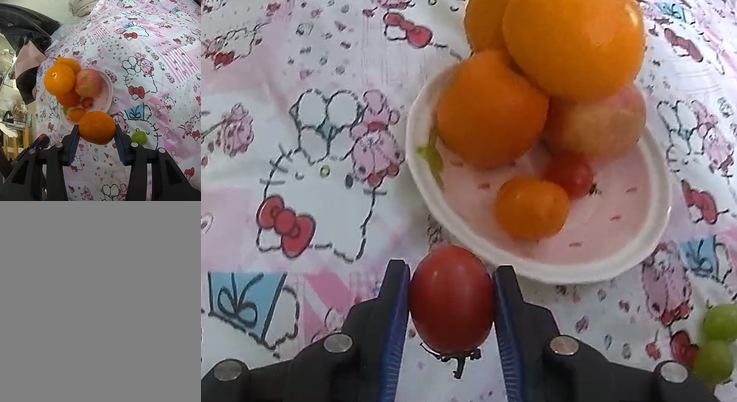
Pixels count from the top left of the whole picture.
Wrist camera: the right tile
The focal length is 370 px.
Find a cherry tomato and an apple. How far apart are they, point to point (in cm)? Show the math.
Cherry tomato: at (569, 173), depth ≈ 23.7 cm
Apple: at (602, 123), depth ≈ 22.0 cm
Gap across the image ≈ 3.7 cm
Depth gap = 23.7 - 22.0 = 1.7 cm
Total distance = √(gap across the image² + depth gap²) = √(3.7² + 1.7²) = 4.1 cm
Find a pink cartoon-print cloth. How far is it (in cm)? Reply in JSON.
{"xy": [304, 132], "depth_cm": 25.0}
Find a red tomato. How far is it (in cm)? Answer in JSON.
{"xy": [452, 298], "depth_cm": 10.7}
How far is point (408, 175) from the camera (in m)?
0.24
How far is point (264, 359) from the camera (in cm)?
16.8
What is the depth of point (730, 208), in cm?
26.5
